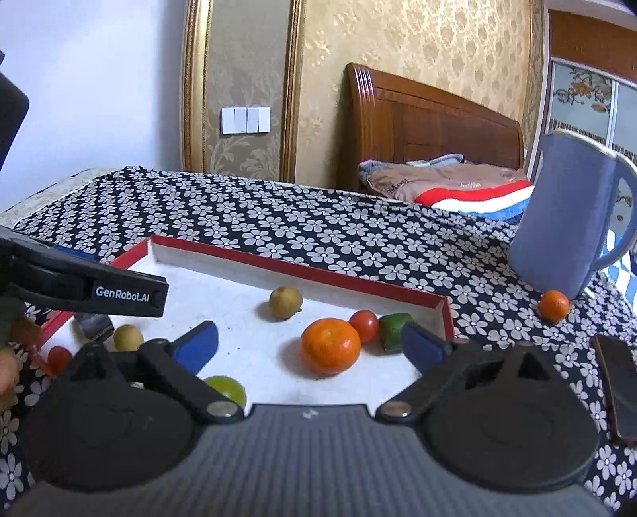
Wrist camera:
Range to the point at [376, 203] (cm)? I'd say 52.9 centimeters.
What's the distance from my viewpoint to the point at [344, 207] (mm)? It's about 504 millimeters away.
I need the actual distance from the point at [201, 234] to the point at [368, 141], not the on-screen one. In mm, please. It's about 917 millimeters.
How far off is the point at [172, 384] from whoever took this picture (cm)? Looks like 6.4 centimeters.
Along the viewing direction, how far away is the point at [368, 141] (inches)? The point at [368, 141] sits about 43.8 inches away.
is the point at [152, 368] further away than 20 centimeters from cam no
